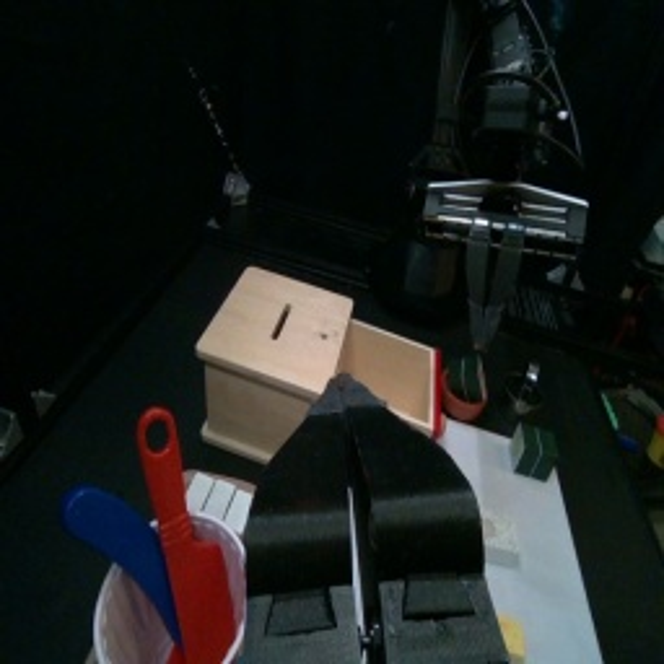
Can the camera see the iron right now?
no
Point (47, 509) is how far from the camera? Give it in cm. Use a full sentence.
The depth of point (47, 509) is 40.0 cm.
